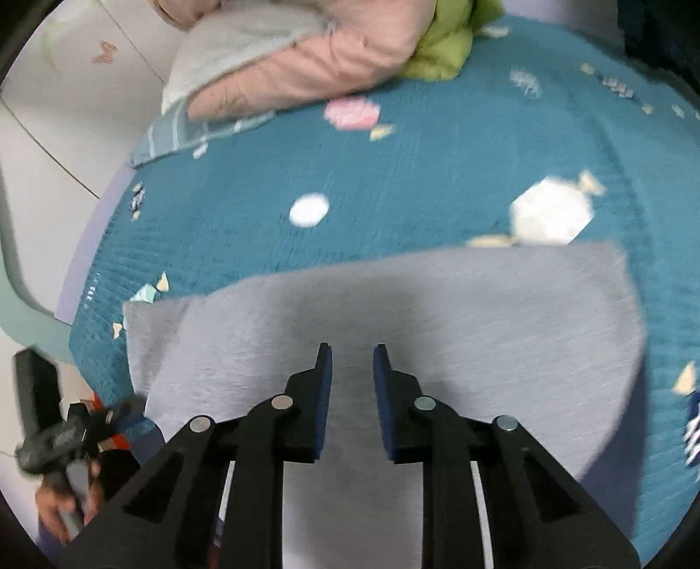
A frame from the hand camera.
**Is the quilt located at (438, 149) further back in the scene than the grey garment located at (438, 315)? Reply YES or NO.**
YES

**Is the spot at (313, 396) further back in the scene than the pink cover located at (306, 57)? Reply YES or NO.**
NO

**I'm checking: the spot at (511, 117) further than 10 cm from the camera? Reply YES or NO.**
YES

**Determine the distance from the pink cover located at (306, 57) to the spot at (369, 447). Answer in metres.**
0.427 m

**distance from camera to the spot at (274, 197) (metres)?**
0.283 m

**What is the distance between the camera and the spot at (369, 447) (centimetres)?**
14.2 cm

